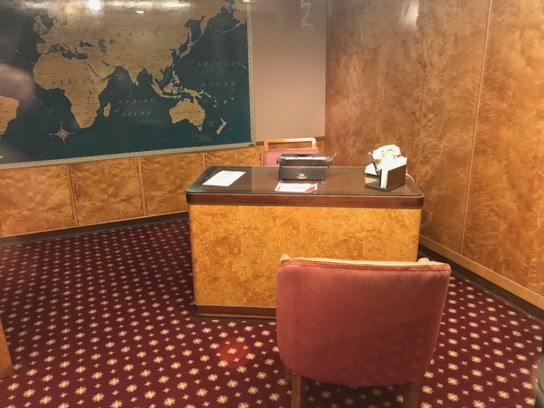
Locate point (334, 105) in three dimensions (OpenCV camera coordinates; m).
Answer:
(0.76, -1.20, 5.05)

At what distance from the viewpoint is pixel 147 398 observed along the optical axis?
7.04ft

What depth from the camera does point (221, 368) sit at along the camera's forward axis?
2355mm

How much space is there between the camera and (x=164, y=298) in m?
3.13

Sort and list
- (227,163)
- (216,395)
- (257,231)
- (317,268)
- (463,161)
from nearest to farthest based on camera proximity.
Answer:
(317,268) → (216,395) → (257,231) → (463,161) → (227,163)

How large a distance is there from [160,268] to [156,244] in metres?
0.56

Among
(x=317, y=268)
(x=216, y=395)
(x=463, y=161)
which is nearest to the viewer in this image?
(x=317, y=268)

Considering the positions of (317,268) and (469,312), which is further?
(469,312)

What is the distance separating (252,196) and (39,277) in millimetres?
2201

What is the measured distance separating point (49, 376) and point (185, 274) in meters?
1.33

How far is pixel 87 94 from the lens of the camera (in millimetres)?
4223

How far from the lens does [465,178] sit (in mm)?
3199

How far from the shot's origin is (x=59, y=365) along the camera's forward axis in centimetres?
242

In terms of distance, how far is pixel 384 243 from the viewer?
2518 millimetres

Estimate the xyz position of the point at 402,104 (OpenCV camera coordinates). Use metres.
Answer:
(1.21, -0.92, 3.82)

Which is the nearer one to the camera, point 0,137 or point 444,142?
point 444,142

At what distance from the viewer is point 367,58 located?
4289 mm

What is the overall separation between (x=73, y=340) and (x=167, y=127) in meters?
2.60

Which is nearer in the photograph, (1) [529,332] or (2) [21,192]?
(1) [529,332]

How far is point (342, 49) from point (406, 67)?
119 centimetres

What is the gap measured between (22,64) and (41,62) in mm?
168

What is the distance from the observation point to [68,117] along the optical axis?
166 inches

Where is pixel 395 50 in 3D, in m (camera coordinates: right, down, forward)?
(1.14, -1.42, 3.84)
